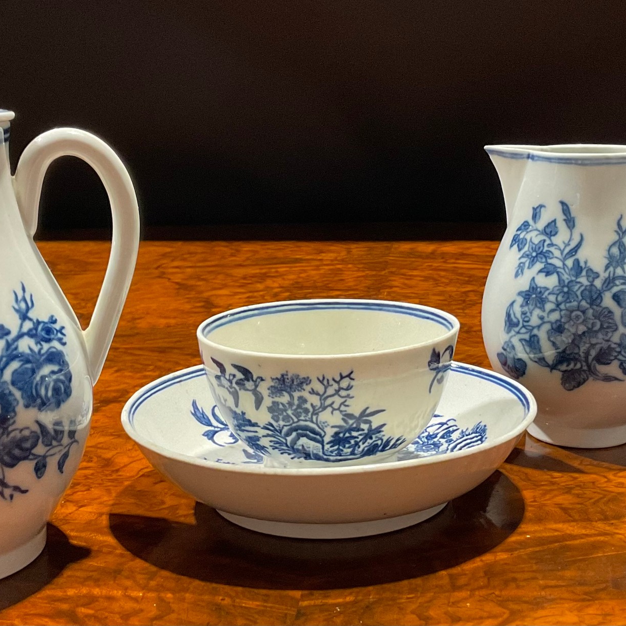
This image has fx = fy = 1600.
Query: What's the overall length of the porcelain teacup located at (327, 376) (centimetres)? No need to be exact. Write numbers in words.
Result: nine centimetres
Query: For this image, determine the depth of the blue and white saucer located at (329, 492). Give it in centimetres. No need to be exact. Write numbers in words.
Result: fifty-five centimetres
